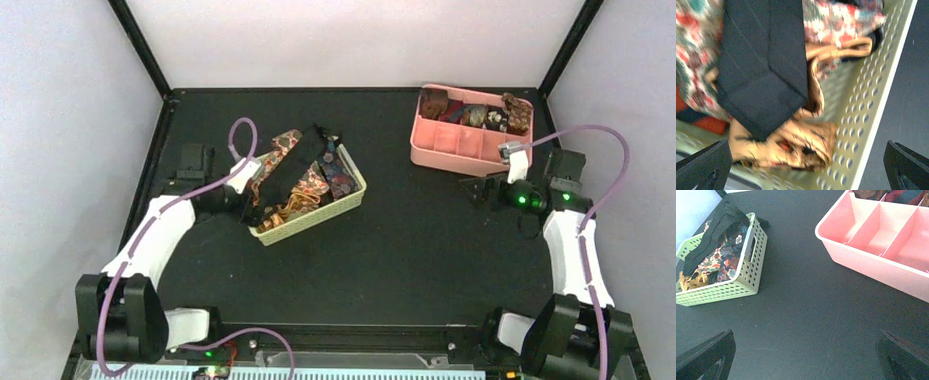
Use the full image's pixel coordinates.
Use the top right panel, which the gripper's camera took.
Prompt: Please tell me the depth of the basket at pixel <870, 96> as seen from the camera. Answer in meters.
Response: Roughly 0.178 m.

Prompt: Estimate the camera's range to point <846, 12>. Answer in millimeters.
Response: Roughly 176 mm.

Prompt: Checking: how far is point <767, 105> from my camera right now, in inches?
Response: Roughly 5.7 in.

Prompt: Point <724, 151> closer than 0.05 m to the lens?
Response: Nope.

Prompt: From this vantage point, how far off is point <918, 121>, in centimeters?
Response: Roughly 25.5 cm.

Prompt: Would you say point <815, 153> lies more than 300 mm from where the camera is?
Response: Nope.

